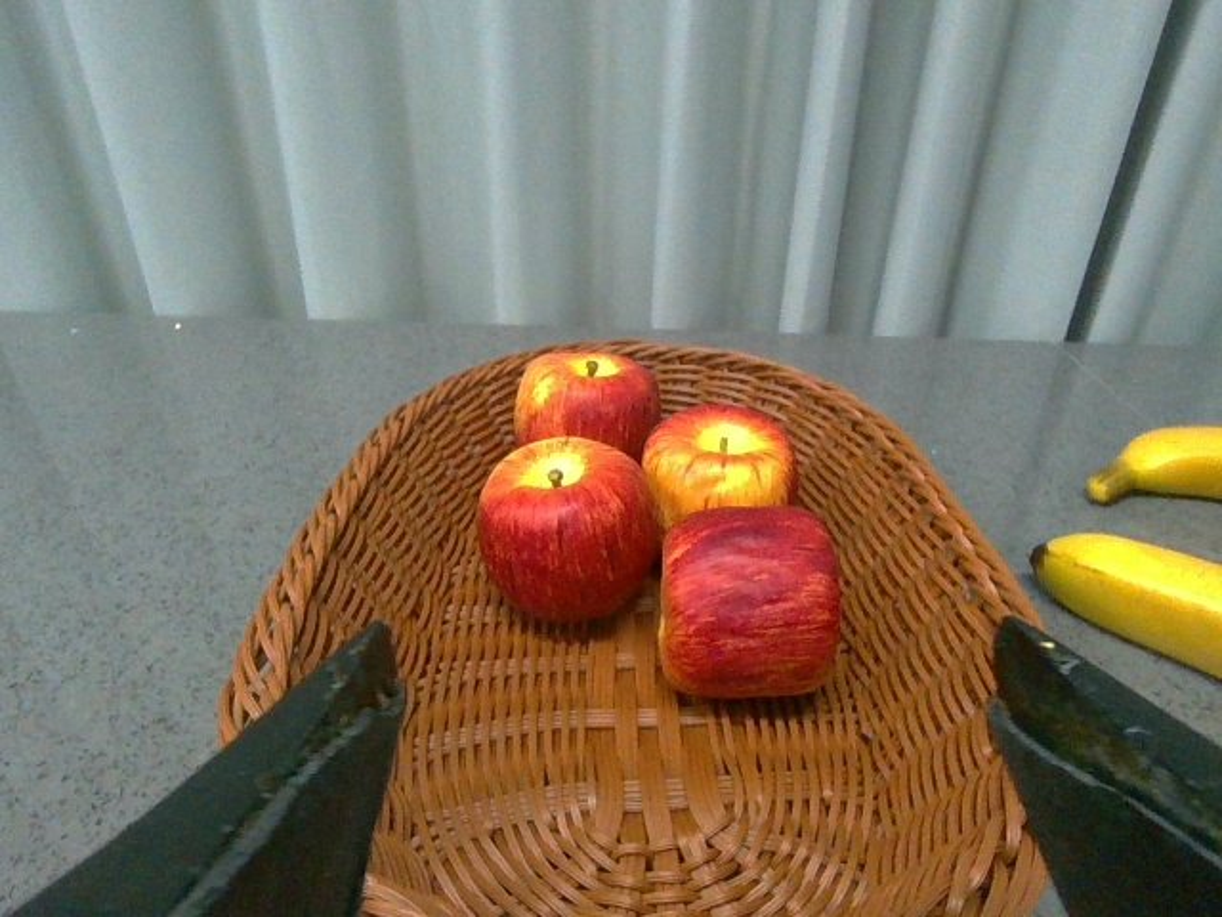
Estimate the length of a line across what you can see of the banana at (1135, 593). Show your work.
True span ≈ 3.9 cm
Edges: (1118, 633), (1155, 547)
Apparent span = √((1155 − 1118)² + (633 − 547)²) = 94 px
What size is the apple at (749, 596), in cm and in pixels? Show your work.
True span ≈ 6.3 cm
Edges: (749, 509), (749, 696)
Apparent span = 696 − 509 = 187 px
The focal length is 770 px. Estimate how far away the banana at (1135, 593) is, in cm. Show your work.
Depth = focal length × true span / apparent span = 770 × 3.9 / 94 = 31.9 cm
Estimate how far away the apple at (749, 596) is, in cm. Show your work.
Depth = focal length × true span / apparent span = 770 × 6.3 / 187 = 25.9 cm
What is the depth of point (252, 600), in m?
0.338
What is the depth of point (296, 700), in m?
0.081
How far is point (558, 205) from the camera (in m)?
0.627
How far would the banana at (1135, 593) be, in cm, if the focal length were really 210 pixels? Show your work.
Depth = focal length × true span / apparent span = 210 × 3.9 / 94 = 8.7 cm
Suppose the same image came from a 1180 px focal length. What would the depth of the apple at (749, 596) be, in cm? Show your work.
Depth = focal length × true span / apparent span = 1180 × 6.3 / 187 = 39.8 cm
